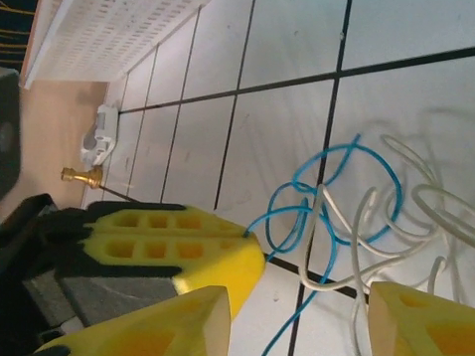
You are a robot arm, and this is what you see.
Bucketing x into two bins where bin 0 is the right half, which does the part of the white basket located at (106, 7) fall in, column 0 or column 1?
=> column 1
Suppose the arm on whichever side of the frame is closer handles the white basket located at (106, 7). Is that the left-side arm?
=> yes
